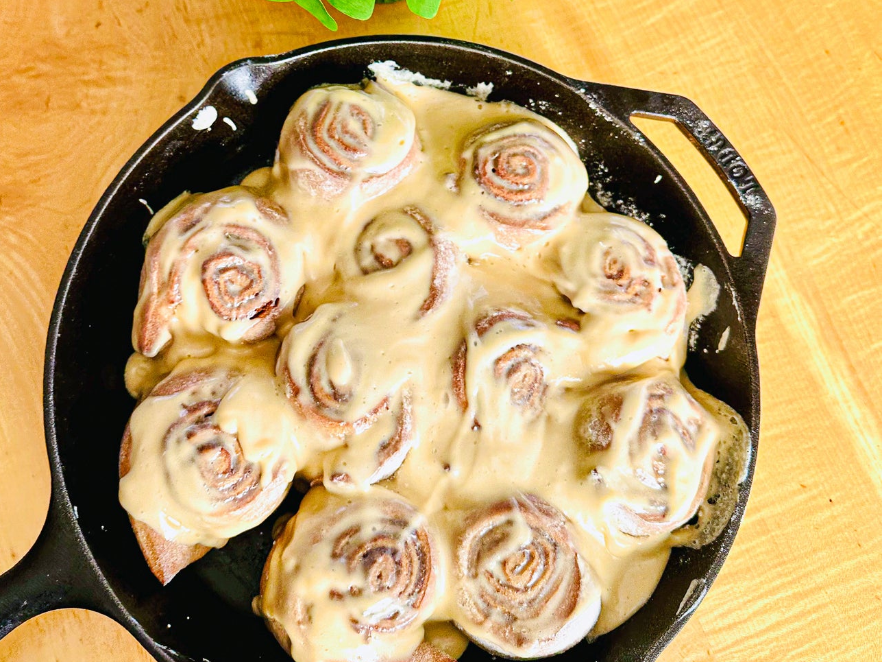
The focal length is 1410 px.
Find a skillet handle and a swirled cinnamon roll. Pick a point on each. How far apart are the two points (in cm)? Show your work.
Skillet handle: pixel (723, 168), depth ≈ 64.8 cm
Swirled cinnamon roll: pixel (203, 462), depth ≈ 58.5 cm
Gap in the image plane ≈ 26.1 cm
Depth gap = 64.8 - 58.5 = 6.3 cm
Straight-line distance = sqrt(gap in the image plane^2 + depth gap^2) = sqrt(26.1^2 + 6.3^2) = 26.8 cm
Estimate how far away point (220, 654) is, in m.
0.618
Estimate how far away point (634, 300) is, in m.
0.611
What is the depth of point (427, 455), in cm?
60.2
